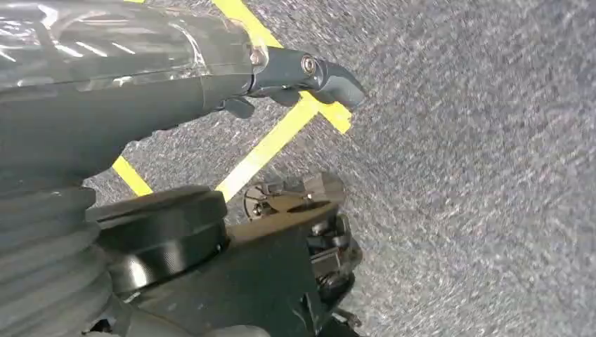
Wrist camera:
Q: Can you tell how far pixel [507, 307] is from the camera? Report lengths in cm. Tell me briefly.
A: In this image, the depth of pixel [507, 307] is roughly 44.7 centimeters.
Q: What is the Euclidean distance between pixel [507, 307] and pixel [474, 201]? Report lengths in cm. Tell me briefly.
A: The vector from pixel [507, 307] to pixel [474, 201] has a length of 16.4 centimeters.
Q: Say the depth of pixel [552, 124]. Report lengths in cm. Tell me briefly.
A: Relative to the camera, pixel [552, 124] sits at a depth of 42.5 centimeters.
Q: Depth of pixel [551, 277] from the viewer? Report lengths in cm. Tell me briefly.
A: The camera is separated from pixel [551, 277] by 43.2 centimeters.
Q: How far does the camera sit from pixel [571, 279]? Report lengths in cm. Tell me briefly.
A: The distance from the camera to pixel [571, 279] is 42.6 centimeters.
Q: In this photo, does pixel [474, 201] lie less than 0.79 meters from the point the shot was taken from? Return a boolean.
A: True
